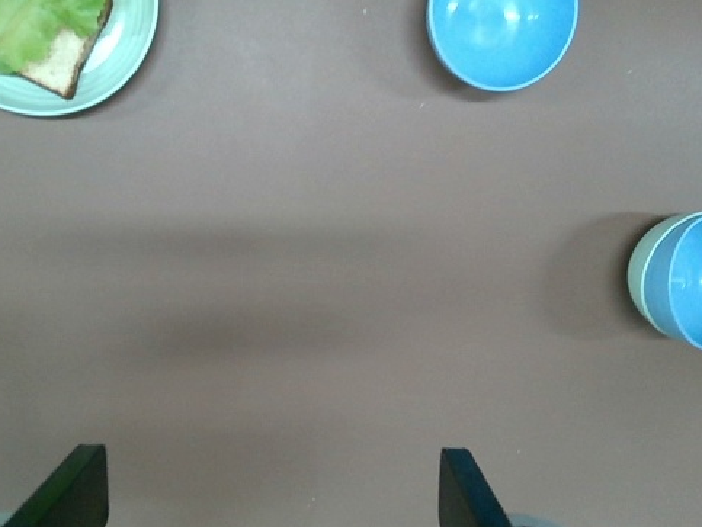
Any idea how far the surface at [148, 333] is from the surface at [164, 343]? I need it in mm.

about 19 mm

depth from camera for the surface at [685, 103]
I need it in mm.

about 590 mm

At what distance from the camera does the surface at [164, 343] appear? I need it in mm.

about 546 mm

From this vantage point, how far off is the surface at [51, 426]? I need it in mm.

about 546 mm

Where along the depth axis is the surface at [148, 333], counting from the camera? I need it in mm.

about 541 mm

